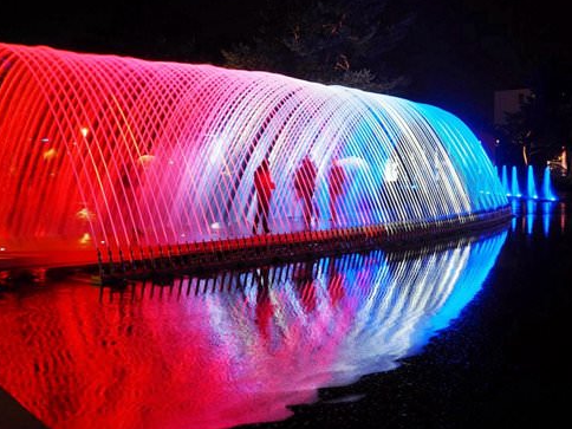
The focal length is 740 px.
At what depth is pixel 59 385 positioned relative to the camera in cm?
647

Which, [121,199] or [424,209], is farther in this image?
[424,209]

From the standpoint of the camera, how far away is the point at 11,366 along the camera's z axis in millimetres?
6993

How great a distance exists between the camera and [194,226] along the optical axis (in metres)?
19.4

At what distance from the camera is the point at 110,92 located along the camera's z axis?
48.8ft

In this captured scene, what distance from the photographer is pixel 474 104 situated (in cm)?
7162

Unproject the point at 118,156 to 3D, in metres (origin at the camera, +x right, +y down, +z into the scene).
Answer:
(-3.78, -1.31, 16.47)

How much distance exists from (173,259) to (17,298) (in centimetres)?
385

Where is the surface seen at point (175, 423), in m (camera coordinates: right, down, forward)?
(-0.84, 1.59, 5.62)

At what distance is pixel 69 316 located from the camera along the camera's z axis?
9.33m

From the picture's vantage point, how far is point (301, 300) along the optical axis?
10869mm

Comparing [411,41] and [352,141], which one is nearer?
[352,141]

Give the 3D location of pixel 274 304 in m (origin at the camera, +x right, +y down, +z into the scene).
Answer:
(-0.16, 1.28, 10.55)

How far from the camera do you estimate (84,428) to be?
5455 mm

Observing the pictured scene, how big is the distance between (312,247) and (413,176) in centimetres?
710

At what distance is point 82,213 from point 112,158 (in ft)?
25.3

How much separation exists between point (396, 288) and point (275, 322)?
3.28 metres

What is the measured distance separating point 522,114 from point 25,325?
59664 mm

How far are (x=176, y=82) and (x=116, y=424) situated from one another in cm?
1241

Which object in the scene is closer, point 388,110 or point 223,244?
point 223,244

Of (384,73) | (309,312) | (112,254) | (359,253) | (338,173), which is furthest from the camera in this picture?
(384,73)

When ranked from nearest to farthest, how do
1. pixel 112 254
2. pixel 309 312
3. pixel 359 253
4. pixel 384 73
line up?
pixel 309 312 < pixel 112 254 < pixel 359 253 < pixel 384 73

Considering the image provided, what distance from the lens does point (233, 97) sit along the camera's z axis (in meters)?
17.6
